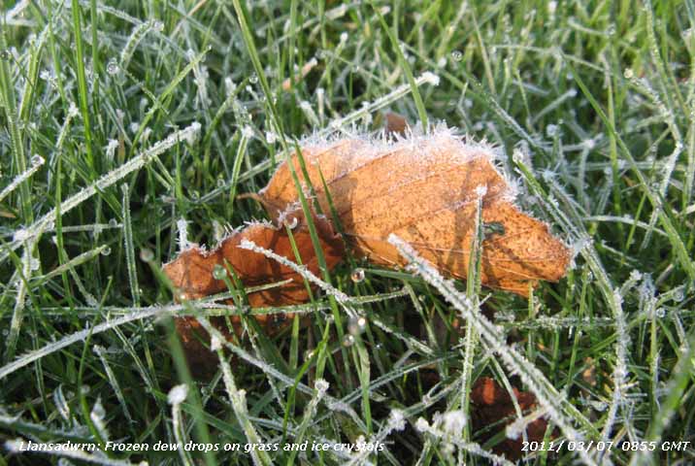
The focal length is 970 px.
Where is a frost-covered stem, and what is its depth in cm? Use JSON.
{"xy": [604, 287], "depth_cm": 17.7}
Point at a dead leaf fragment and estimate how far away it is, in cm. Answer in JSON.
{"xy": [425, 205], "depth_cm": 18.3}
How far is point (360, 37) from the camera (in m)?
0.24
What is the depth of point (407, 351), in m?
0.18
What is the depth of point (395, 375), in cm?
17.8
